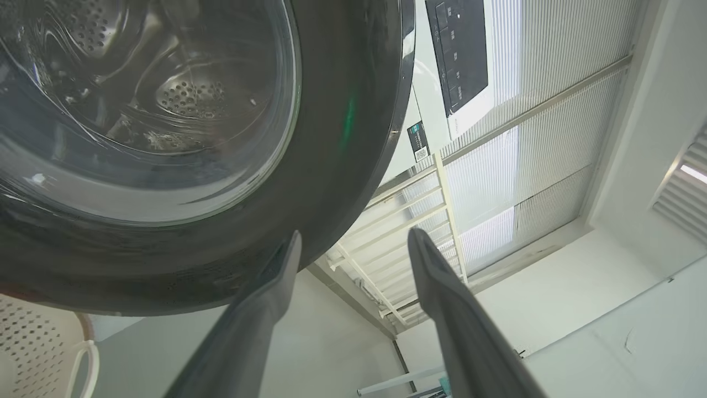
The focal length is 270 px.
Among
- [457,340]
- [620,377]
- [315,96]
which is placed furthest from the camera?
[620,377]

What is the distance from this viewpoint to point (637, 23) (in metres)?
1.501

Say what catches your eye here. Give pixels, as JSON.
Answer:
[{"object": "drum", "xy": [193, 99]}]

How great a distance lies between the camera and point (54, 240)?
11.06 inches

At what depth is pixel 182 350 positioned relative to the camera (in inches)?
26.57

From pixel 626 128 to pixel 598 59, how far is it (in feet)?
2.216

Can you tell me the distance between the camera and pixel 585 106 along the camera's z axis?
74.15 inches

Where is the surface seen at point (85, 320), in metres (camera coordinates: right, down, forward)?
(-0.406, 0.160, 0.384)

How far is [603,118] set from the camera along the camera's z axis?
2.011 m

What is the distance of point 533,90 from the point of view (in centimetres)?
169.8

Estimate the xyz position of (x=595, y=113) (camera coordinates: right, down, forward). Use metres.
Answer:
(1.802, -0.763, 1.946)

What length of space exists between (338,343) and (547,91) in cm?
214.2

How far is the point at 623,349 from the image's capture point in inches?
45.15

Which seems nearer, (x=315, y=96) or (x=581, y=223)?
(x=315, y=96)

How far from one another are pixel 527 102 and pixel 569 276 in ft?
6.752

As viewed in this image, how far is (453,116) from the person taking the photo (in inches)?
15.89

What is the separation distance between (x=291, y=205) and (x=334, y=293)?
1.949 meters

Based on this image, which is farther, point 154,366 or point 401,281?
point 401,281
